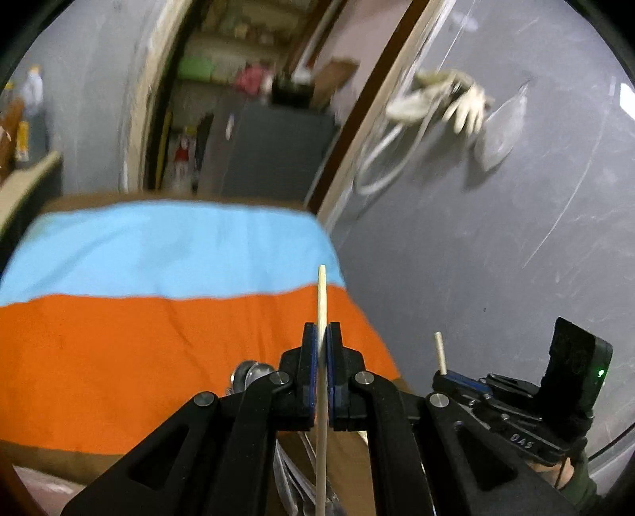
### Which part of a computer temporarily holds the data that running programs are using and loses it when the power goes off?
RAM

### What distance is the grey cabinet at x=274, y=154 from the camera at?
approx. 1.006 meters

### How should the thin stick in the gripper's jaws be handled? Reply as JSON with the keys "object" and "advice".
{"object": "thin pale stick", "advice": "Grip it gently but firmly and avoid bending it, as it could snap."}

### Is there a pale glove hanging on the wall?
Yes, a pale glove is hanging on the grey wall.

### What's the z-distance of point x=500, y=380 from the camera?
approx. 0.176 meters

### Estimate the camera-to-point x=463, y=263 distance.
approx. 0.630 meters

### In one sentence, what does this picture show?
A black gripper holds a thin pale stick in front of a cloth-covered surface with metal utensils on it, beside a grey wall and a doorway into a cluttered room.

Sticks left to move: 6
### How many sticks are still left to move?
6 sticks

